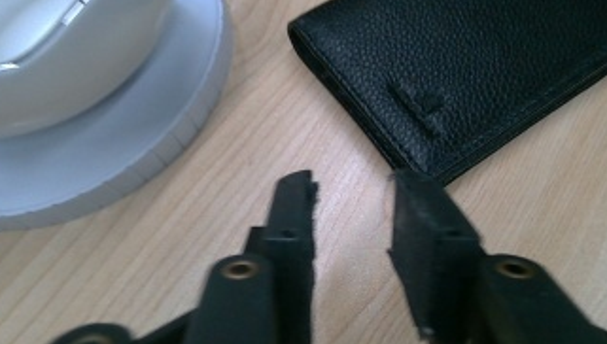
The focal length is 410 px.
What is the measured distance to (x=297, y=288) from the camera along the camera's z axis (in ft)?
0.266

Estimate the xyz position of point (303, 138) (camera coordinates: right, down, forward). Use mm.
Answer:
(0, -14, 172)

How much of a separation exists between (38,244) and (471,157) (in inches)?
6.76

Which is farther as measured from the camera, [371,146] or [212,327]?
[371,146]

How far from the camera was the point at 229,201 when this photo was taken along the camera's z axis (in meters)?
0.164

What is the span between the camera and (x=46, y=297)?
0.155m

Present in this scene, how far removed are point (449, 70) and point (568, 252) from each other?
3.20 inches

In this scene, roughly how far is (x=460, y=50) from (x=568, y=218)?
0.254 feet

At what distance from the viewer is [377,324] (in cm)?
14.1

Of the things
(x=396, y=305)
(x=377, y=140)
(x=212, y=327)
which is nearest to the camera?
(x=212, y=327)

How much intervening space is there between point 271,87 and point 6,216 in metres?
0.116

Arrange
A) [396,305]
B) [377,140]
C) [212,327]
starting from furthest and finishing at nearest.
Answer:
1. [377,140]
2. [396,305]
3. [212,327]

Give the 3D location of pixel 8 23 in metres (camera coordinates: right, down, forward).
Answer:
(-0.131, -0.066, 0.186)

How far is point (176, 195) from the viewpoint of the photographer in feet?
0.548

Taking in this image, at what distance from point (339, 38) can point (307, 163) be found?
0.178 feet

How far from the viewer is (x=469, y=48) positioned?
0.167 metres

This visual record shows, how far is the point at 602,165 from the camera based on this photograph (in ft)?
0.513

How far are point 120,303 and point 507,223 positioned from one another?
0.484 ft

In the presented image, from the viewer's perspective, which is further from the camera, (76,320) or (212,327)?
(76,320)

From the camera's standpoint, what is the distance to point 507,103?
0.515ft

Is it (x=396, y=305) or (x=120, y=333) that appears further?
(x=396, y=305)

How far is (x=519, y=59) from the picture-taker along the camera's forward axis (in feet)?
0.536

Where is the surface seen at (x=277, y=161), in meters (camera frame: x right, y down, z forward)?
(-0.011, -0.004, 0.169)
